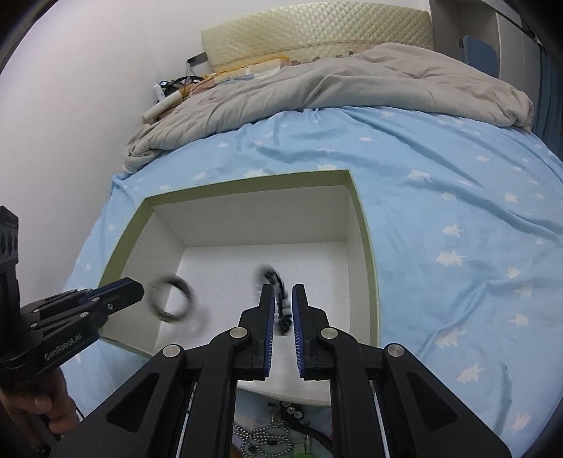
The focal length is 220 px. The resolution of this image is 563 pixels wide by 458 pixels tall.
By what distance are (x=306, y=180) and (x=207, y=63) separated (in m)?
1.834

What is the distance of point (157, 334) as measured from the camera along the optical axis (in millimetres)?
231

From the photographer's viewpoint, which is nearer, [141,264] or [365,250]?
[365,250]

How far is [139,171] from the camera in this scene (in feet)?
1.959

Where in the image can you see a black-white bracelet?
(279, 292)

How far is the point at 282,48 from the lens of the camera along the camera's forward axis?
1115mm

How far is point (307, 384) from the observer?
0.171 meters

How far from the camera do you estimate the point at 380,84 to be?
0.435 m

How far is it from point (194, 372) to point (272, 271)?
0.628ft

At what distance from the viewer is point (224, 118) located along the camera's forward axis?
0.545m

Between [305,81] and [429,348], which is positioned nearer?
[429,348]

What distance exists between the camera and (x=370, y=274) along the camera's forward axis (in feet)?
0.406

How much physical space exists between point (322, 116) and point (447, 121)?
1.186ft

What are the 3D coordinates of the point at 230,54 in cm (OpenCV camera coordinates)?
(-36.4, -133.7, 116.1)

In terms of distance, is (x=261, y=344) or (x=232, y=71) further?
(x=232, y=71)

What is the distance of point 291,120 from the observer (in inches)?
19.92

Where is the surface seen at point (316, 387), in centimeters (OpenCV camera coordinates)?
(3.5, 14.4, 16.7)

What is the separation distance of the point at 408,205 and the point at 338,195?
0.459ft
